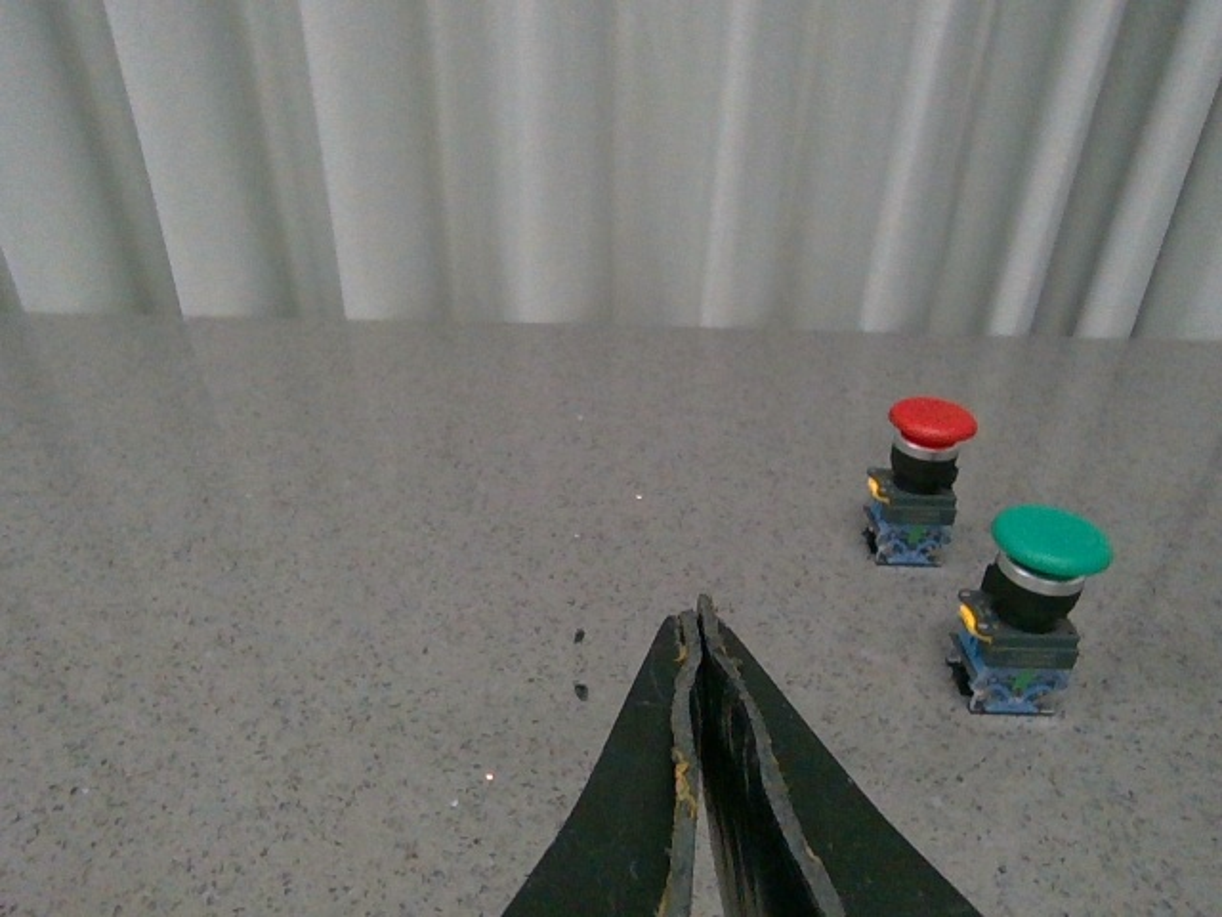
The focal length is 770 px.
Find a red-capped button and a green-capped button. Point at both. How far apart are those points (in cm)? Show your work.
Red-capped button: at (927, 421), depth ≈ 34.2 cm
Green-capped button: at (1054, 543), depth ≈ 26.0 cm
Difference across the image ≈ 4.8 cm
Depth difference = 34.2 - 26.0 = 8.2 cm
Distance = √(difference across the image² + depth difference²) = √(4.8² + 8.2²) = 9.5 cm
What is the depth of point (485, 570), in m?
0.365
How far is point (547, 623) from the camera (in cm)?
33.3
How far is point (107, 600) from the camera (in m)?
0.340
